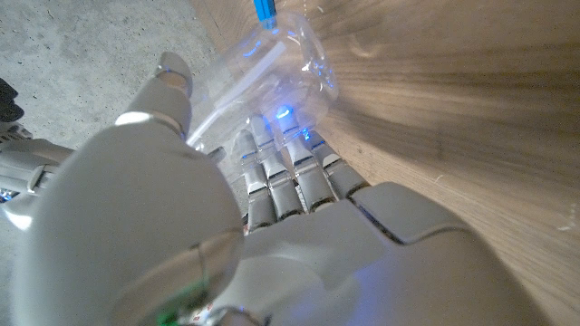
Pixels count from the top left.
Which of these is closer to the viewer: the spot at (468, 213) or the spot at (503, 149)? The spot at (503, 149)
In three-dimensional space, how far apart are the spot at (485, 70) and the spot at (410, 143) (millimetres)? 68 millimetres
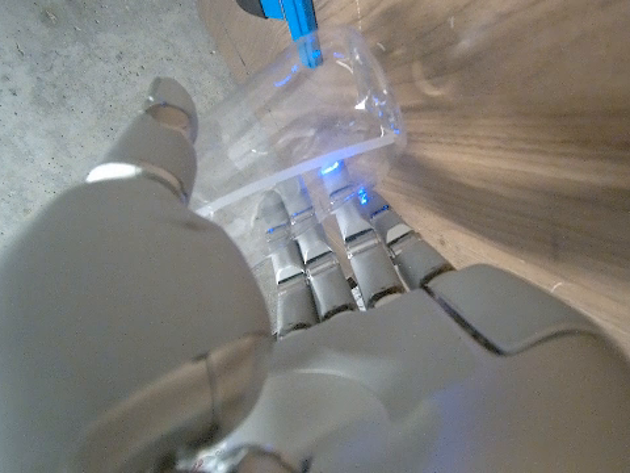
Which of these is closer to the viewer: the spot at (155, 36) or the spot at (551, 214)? The spot at (551, 214)
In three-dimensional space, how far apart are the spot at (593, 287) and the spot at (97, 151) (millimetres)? 892 millimetres
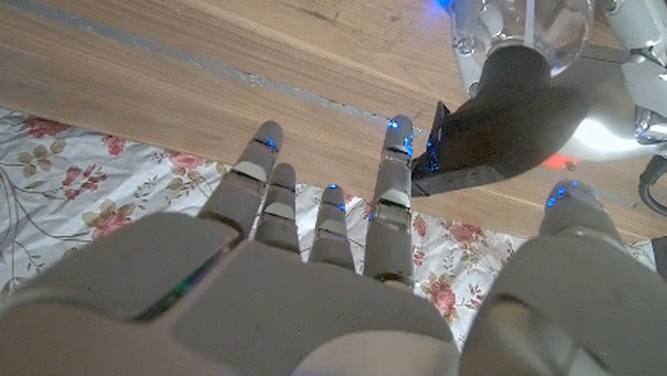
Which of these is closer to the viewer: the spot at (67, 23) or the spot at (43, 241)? The spot at (67, 23)
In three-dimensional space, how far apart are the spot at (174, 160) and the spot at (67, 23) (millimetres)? 258 millimetres
